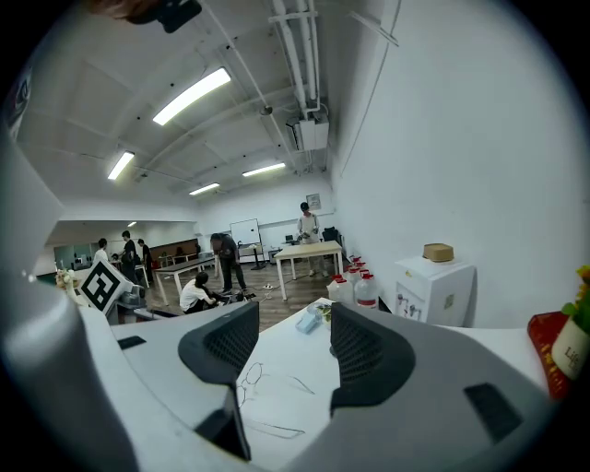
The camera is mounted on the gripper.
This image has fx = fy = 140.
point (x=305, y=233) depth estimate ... 3.06 m
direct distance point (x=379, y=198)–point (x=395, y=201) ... 0.34 m
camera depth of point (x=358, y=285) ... 1.40 m
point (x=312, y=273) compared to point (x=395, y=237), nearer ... Point (x=395, y=237)
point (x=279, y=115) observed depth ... 2.35 m
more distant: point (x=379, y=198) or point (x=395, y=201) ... Point (x=379, y=198)
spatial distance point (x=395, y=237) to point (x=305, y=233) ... 2.05 m
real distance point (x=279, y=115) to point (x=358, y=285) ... 3.31 m
